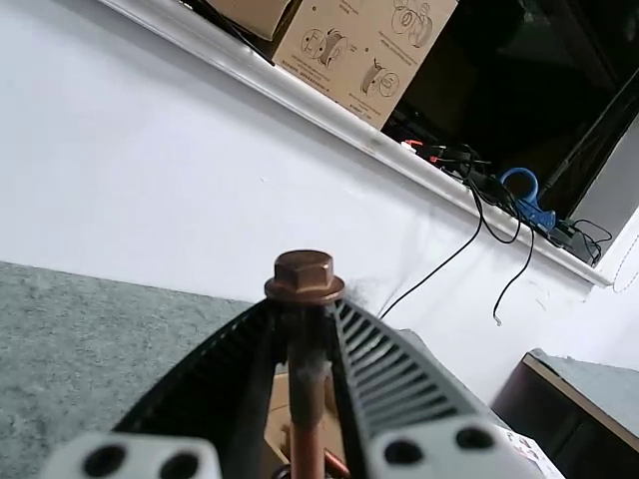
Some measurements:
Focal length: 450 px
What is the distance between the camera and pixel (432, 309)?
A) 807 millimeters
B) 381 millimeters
A

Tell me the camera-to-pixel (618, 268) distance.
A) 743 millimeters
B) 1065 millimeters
B

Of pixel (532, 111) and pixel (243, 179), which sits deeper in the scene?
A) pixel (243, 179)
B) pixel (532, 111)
B

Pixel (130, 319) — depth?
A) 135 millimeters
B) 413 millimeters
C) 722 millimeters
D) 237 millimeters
B

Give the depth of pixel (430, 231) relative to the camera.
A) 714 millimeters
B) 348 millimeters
A

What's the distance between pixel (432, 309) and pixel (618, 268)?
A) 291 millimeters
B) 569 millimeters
B

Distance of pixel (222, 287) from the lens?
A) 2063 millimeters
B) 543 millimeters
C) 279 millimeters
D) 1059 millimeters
B

